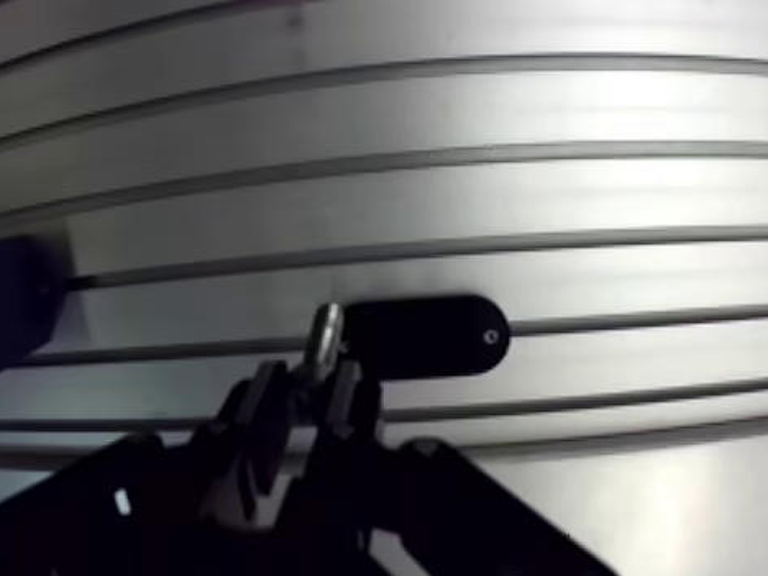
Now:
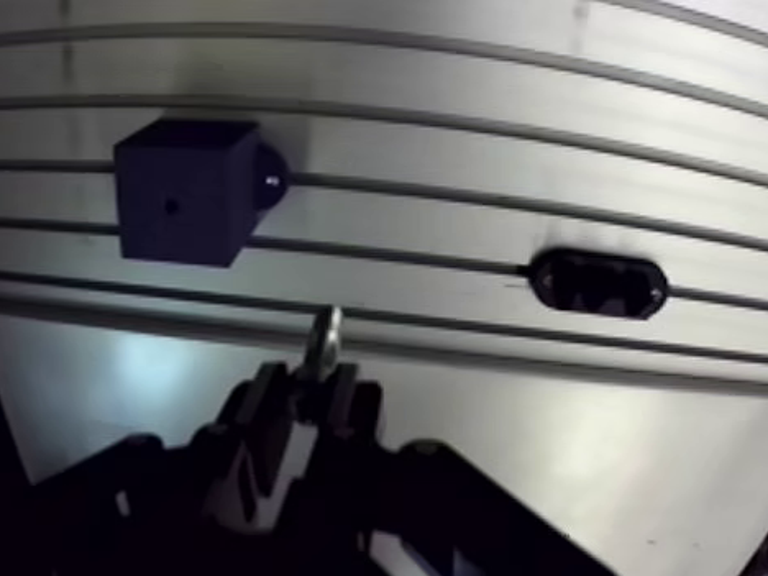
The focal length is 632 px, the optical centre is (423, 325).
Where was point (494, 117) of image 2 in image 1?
[234, 167]
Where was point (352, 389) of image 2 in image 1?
on the gripper
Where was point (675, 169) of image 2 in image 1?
[468, 169]
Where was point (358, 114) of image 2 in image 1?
[111, 203]
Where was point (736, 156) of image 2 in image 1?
[546, 130]
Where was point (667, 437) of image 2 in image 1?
[585, 522]
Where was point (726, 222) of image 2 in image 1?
[564, 219]
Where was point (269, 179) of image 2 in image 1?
[43, 289]
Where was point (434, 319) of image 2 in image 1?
hidden
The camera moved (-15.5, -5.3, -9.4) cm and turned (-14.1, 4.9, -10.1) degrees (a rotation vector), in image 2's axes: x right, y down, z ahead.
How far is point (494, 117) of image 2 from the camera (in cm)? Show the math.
Match in image 1: (234, 167)
Lens distortion: too large to triangulate
Estimated depth ≈ 38.7 cm
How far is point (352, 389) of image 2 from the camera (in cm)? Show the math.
Match in image 1: it moves with the camera, so can't triangulate
Estimated depth ≈ 15.7 cm
